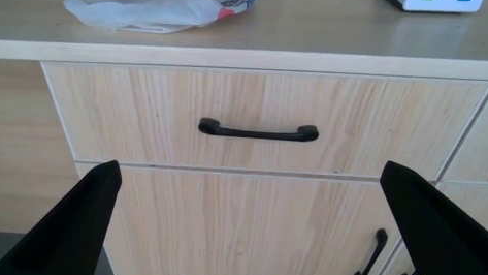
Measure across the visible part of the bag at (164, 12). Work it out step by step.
Actual size: about 17.0 cm
Edges: (72, 12), (238, 12)
Size in the image = 238 - 72 = 166 px
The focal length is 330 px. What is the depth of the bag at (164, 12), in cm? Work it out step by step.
Depth = focal length * actual size / size in the image = 330 * 17.0 / 166 = 33.8 cm
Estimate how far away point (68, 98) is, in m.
0.36
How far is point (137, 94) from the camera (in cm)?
35.2
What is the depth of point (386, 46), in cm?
32.8
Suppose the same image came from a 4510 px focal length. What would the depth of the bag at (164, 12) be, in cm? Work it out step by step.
Depth = focal length * actual size / size in the image = 4510 * 17.0 / 166 = 461.9 cm
